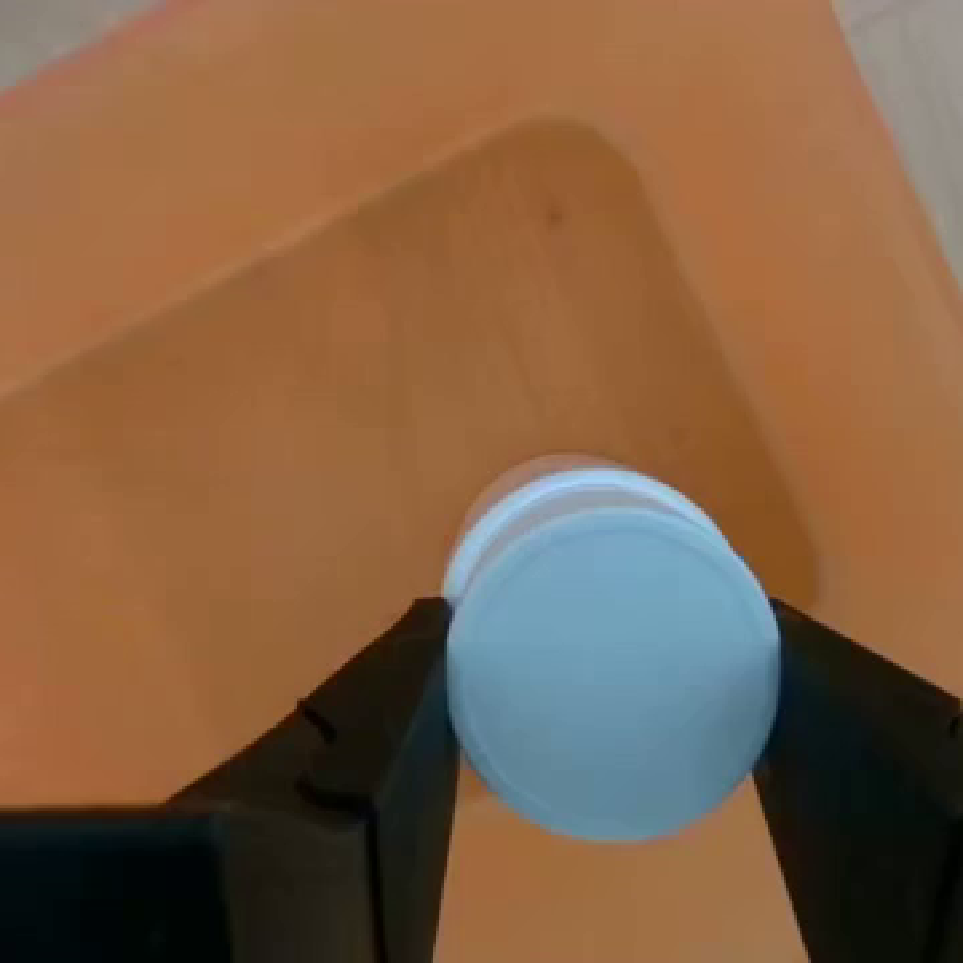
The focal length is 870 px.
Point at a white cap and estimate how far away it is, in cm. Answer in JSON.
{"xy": [611, 632], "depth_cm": 8.9}
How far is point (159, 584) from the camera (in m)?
0.163
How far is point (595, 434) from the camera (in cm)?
16.0
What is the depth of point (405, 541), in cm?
16.3
